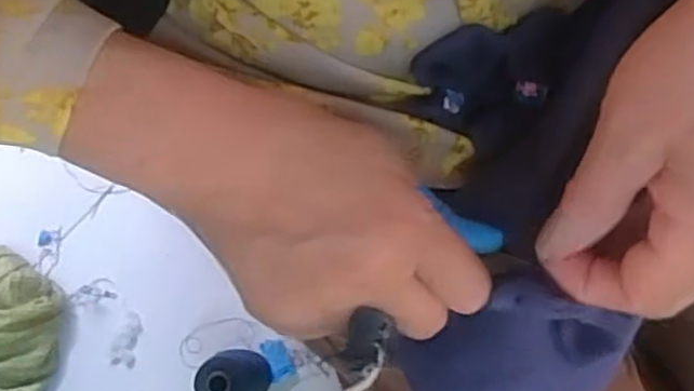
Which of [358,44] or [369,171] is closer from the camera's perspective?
[369,171]

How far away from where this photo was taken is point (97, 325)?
2.759ft

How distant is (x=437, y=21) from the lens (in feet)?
1.08

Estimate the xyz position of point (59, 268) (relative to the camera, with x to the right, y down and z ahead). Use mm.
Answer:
(-321, 81, 849)

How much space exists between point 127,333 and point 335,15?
612 millimetres

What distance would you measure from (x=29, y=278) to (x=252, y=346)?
25.5cm

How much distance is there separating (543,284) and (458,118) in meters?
0.10

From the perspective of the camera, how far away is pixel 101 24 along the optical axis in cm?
29.5

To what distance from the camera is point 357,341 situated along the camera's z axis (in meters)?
0.28

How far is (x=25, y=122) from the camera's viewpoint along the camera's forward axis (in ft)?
0.93

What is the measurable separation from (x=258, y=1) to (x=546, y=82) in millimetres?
140

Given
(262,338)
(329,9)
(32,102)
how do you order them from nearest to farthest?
(32,102), (329,9), (262,338)

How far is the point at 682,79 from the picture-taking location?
0.24 m

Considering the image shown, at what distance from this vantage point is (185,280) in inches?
33.03

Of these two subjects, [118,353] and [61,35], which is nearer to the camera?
[61,35]

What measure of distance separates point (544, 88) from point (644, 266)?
12.3 cm

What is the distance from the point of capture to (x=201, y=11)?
33.1 cm

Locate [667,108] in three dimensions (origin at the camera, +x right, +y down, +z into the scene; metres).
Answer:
(0.104, -0.028, 0.240)

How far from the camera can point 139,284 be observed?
0.84m

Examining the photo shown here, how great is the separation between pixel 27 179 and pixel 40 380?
0.23 metres

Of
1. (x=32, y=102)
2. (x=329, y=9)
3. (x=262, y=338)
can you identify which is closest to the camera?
(x=32, y=102)

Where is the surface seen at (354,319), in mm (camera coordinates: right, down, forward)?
(3, 47, 288)
